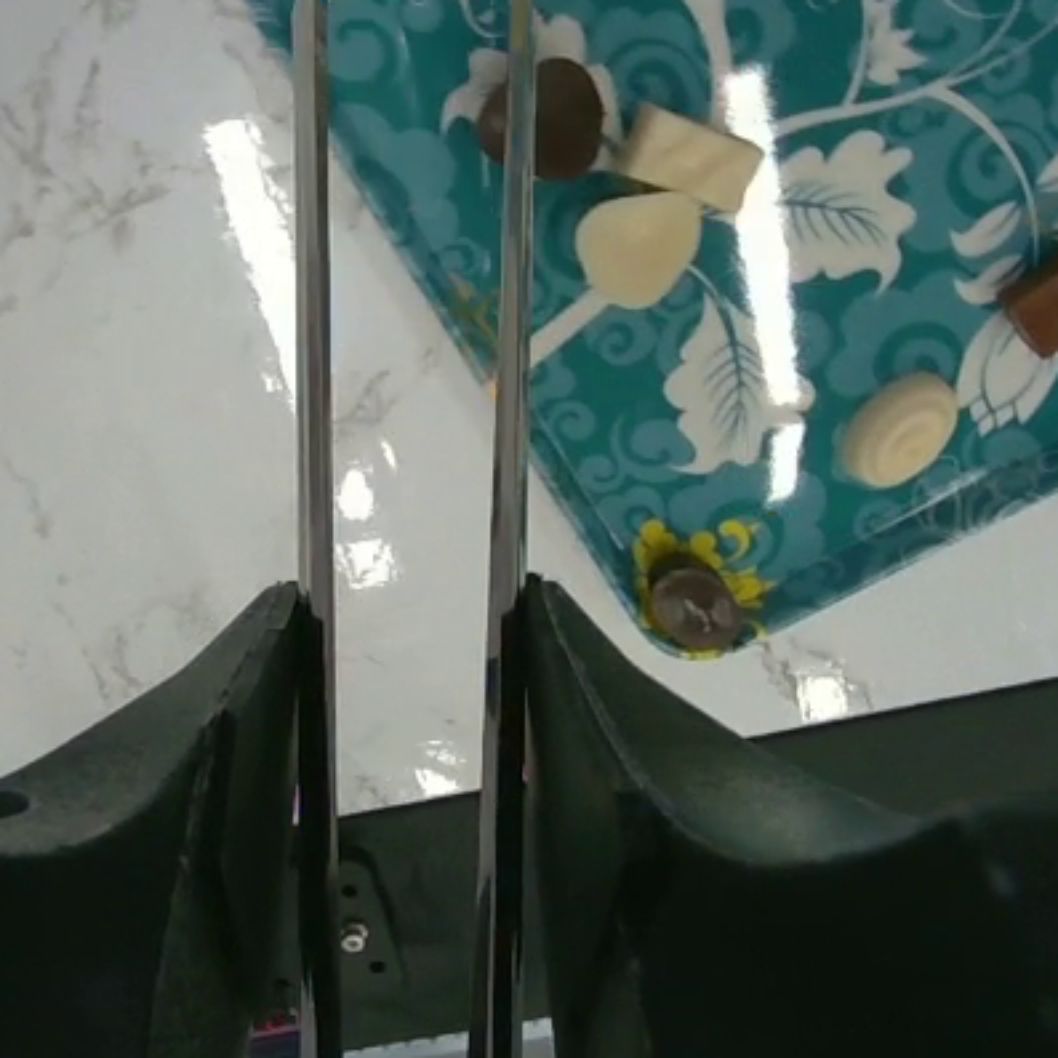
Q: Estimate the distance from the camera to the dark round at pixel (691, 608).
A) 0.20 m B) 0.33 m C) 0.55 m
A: B
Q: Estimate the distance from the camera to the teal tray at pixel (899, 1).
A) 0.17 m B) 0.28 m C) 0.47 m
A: B
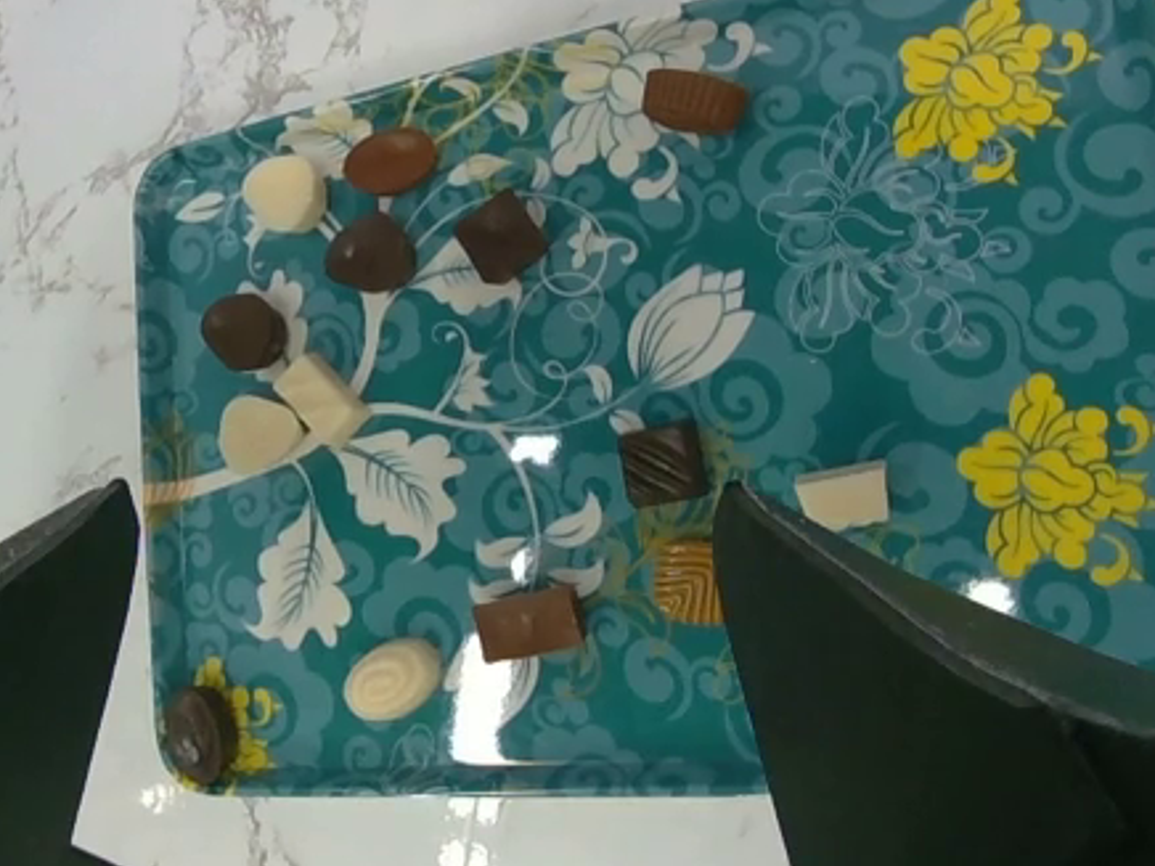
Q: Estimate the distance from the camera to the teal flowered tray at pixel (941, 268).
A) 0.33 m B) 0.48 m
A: A
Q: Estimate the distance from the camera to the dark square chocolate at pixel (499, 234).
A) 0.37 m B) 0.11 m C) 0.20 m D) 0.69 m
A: A
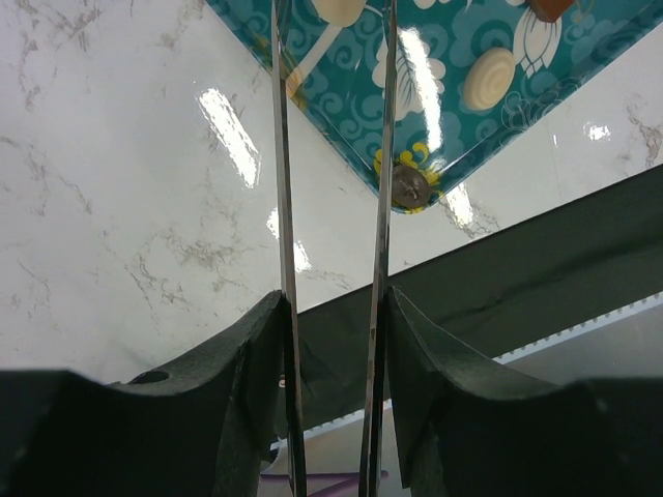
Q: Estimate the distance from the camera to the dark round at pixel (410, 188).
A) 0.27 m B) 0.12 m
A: A
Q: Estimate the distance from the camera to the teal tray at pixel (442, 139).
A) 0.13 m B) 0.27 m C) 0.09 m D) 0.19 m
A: B
